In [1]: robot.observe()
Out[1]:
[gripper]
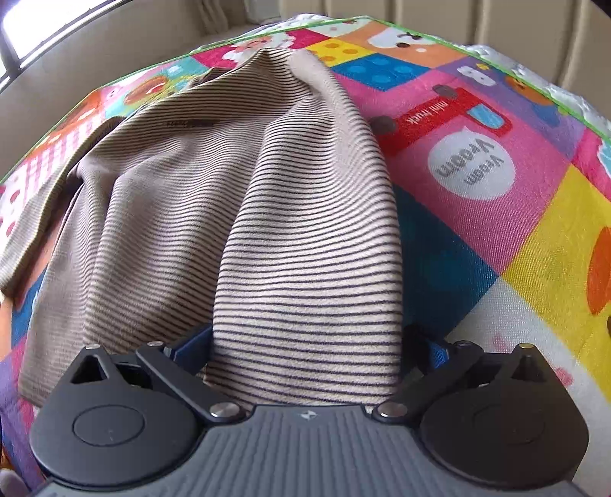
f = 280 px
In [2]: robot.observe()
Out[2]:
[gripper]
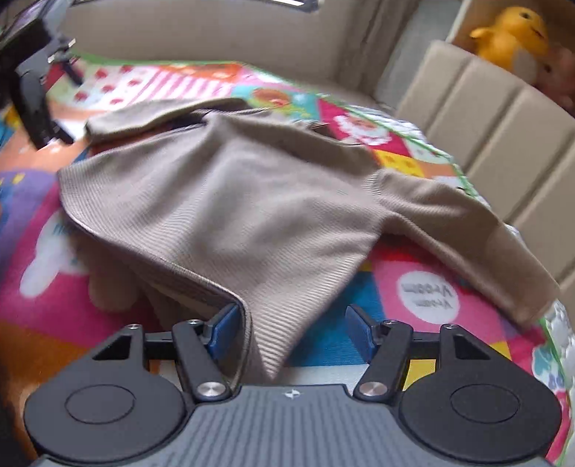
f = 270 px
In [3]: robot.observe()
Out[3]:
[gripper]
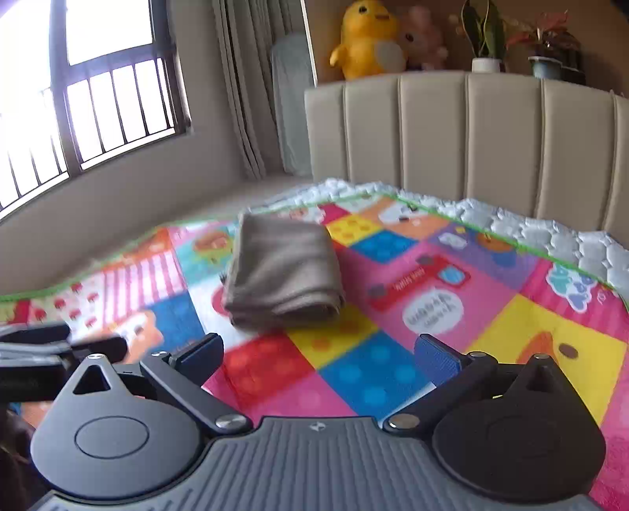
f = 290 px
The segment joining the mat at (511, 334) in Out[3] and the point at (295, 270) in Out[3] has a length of 0.293 m.
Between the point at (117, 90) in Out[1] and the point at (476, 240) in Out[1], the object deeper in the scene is the point at (117, 90) in Out[1].
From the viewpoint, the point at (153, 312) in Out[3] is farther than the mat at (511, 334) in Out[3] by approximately 0.149 m.
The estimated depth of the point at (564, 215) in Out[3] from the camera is 0.473 m.
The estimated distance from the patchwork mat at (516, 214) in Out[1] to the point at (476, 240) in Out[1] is 0.047 m.
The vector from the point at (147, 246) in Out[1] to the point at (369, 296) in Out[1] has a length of 0.122 m.
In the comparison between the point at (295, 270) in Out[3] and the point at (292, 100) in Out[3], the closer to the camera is the point at (295, 270) in Out[3].
